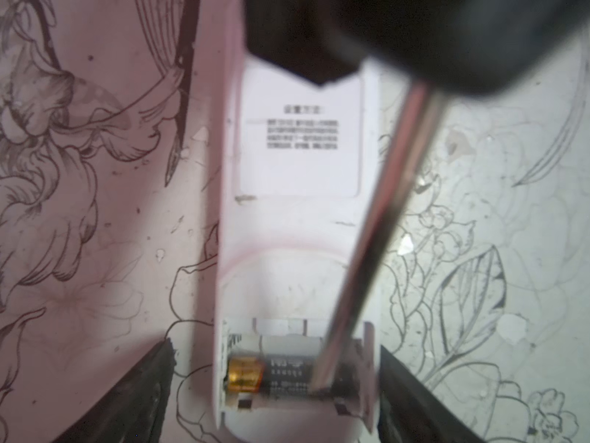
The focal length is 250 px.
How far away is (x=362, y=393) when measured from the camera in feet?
0.30

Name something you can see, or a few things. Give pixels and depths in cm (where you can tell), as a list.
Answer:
- opened remote [291, 237]: 8.3 cm
- screwdriver [378, 215]

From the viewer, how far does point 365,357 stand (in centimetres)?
9.1

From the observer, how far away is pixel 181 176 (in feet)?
0.32

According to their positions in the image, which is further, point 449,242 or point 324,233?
point 449,242

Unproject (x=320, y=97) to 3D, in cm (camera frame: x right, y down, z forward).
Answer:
(0.8, -3.9, 8.4)

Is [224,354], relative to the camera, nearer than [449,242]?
Yes

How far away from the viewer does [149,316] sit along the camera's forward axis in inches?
3.69

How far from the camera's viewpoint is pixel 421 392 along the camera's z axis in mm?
73

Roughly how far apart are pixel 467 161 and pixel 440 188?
1.5 centimetres

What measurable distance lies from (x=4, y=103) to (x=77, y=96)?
30mm

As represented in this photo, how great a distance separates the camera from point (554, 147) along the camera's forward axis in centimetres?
11.4

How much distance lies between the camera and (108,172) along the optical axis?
9.3cm

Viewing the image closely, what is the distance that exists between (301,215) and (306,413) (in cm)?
6.3

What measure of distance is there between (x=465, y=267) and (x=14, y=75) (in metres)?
0.20

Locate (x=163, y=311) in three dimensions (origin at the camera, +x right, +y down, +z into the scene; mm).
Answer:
(-53, 33, 94)

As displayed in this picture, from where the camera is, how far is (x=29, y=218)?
0.09 m
